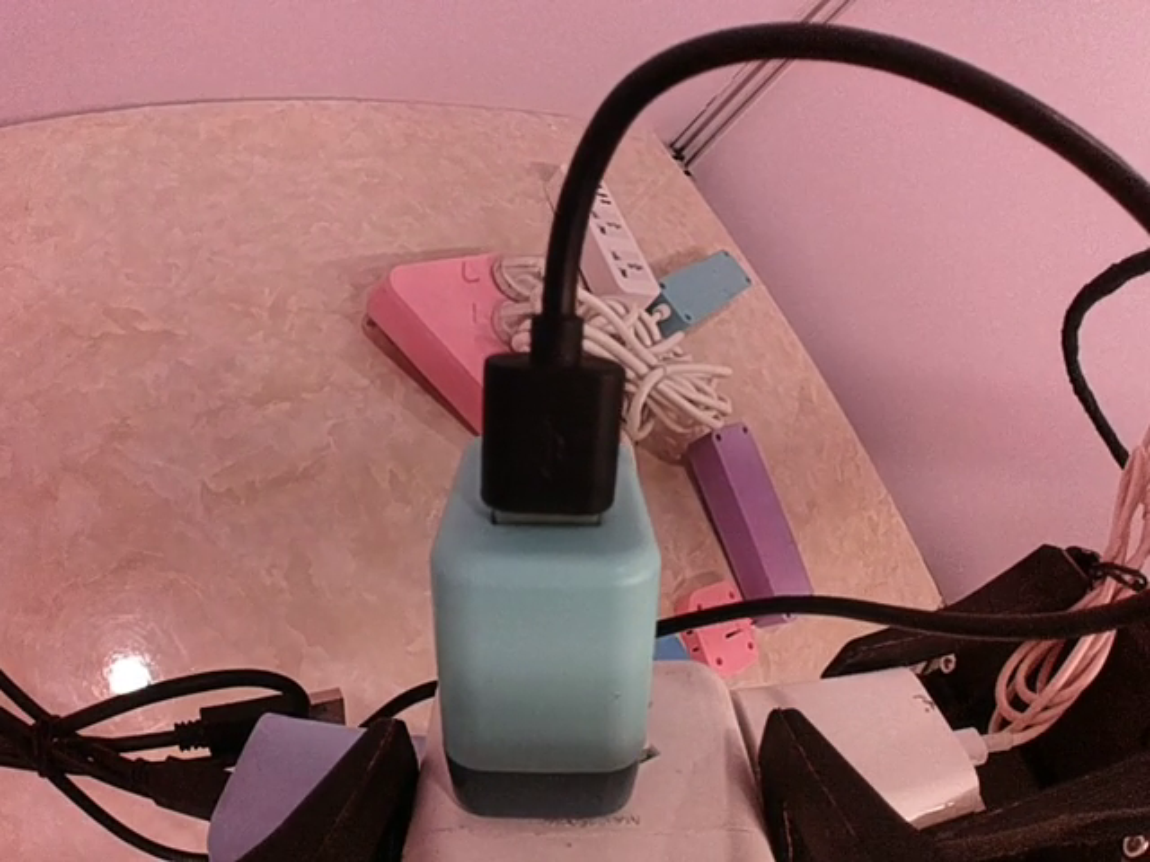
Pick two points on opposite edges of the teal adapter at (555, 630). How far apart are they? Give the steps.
Real size ≈ 2.4 cm
Edge pixels: (434, 626), (653, 634)
Size in the image = sqrt((653 - 434)^2 + (634 - 626)^2) = 219 px
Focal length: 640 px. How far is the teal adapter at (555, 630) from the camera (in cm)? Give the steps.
Depth = focal length * real size / size in the image = 640 * 2.4 / 219 = 7.0 cm
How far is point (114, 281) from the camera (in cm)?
30.4
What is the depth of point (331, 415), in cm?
35.4
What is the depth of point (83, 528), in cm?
24.4
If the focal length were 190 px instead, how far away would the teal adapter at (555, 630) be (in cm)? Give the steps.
Depth = focal length * real size / size in the image = 190 * 2.4 / 219 = 2.1 cm
